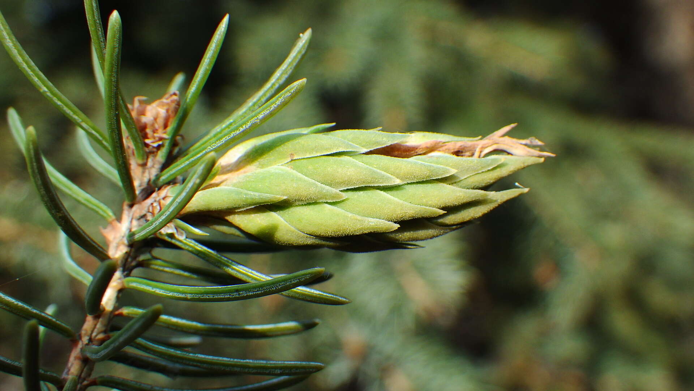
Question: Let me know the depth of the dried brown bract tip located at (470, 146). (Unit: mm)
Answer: It's 41 mm away.

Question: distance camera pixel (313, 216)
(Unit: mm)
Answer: Roughly 38 mm.

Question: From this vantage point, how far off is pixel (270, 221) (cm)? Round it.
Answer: 4 cm or so.

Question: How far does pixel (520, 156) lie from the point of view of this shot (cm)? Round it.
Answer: Roughly 4 cm.

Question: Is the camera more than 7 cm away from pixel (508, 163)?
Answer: Nope.

